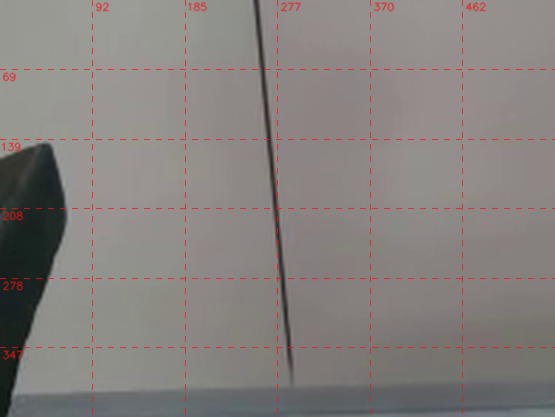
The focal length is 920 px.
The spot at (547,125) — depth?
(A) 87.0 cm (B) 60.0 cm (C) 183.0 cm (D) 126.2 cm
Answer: (B) 60.0 cm
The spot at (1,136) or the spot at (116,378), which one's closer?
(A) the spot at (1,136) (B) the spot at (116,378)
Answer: (A) the spot at (1,136)
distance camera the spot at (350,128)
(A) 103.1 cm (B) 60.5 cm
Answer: (B) 60.5 cm
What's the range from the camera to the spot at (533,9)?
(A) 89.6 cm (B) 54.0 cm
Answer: (B) 54.0 cm
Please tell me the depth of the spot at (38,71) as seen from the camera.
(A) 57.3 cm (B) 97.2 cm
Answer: (A) 57.3 cm
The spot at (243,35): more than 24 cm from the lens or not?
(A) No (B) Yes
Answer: (B) Yes
